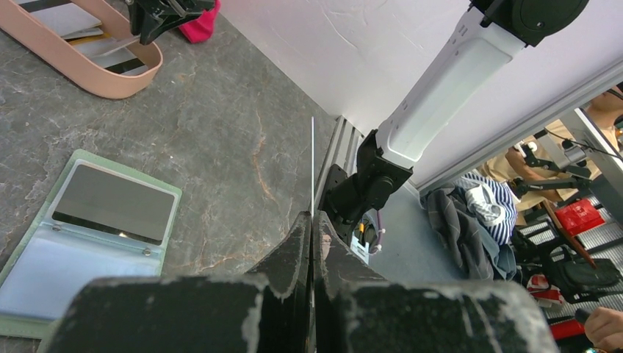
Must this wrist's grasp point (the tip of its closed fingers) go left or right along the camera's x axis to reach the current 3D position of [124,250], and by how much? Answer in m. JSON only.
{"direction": "left", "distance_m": 0.165}

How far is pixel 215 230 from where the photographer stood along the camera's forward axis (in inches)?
14.18

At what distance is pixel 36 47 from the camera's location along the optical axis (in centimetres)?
31.5

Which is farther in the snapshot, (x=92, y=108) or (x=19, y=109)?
(x=92, y=108)

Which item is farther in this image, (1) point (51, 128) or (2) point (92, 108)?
(2) point (92, 108)

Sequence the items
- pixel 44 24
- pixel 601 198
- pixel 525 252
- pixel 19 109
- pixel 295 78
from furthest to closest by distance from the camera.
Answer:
pixel 525 252 > pixel 601 198 > pixel 295 78 > pixel 44 24 > pixel 19 109

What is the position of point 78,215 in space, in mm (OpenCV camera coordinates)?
(-197, 31, 261)

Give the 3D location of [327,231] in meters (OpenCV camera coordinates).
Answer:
(0.004, 0.019, 0.111)

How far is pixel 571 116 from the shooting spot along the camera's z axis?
0.780 meters

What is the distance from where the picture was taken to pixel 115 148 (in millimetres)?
332

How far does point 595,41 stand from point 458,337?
80.9 cm

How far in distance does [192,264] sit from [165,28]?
0.259 meters

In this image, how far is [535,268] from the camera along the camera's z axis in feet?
11.515

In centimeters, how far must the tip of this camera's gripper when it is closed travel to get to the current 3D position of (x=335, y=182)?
42.4

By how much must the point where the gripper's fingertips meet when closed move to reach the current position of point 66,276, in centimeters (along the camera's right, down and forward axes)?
(-18.7, 5.6, 8.9)

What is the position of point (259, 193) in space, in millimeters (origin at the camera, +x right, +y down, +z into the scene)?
(-79, 21, 441)

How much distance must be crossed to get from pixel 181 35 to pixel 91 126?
26.2 cm

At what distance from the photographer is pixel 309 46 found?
68.9 centimetres

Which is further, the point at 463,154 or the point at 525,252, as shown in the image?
the point at 525,252

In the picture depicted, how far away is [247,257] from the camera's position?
369 millimetres

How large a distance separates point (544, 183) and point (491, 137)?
2.614 ft

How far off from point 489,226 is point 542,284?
11.750 ft

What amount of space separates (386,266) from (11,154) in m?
0.504

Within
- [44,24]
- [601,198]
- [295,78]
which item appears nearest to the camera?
[44,24]

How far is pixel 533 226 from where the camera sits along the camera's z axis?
3.610 m

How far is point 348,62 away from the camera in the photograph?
69.9 centimetres

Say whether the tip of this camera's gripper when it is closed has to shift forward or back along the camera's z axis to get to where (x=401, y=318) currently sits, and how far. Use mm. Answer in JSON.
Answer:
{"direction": "back", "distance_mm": 118}
